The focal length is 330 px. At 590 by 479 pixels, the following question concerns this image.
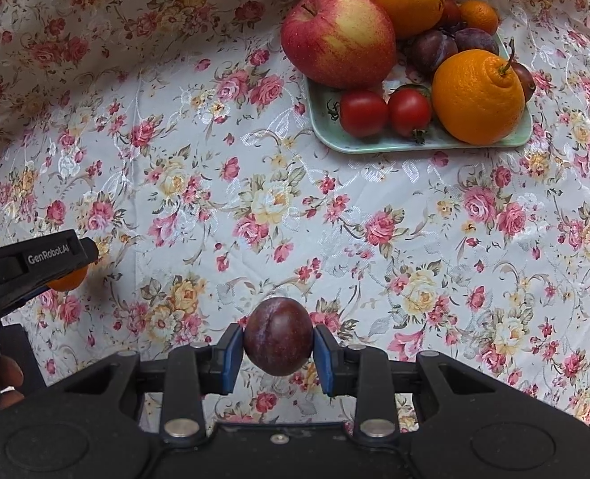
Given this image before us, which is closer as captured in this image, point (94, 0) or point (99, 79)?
point (94, 0)

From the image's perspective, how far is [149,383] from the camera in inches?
3.16

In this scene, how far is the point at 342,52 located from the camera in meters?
0.17

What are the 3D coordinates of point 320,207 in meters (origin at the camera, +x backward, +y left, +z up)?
(-0.223, -0.017, 0.022)

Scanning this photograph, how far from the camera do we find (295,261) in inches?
8.71

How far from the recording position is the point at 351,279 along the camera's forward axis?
21.8 centimetres

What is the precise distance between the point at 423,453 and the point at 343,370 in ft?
0.15

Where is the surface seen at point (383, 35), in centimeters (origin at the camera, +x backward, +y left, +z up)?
(-16.8, -5.4, 12.2)

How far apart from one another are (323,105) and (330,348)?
0.18 meters

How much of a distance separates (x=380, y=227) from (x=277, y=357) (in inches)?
5.06

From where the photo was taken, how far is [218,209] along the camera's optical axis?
228mm

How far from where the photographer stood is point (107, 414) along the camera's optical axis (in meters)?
0.05

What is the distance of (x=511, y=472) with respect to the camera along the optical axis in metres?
0.04

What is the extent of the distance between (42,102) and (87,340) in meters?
0.24

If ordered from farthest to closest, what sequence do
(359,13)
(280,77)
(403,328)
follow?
(280,77)
(403,328)
(359,13)

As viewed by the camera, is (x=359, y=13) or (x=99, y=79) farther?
(x=99, y=79)

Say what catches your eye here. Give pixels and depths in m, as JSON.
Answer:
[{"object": "dark purple plum", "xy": [278, 341], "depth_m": 0.120}, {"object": "red apple", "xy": [338, 36], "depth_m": 0.164}, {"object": "pale green tray", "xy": [324, 135], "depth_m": 0.219}]

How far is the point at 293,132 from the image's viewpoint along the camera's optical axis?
22.8cm
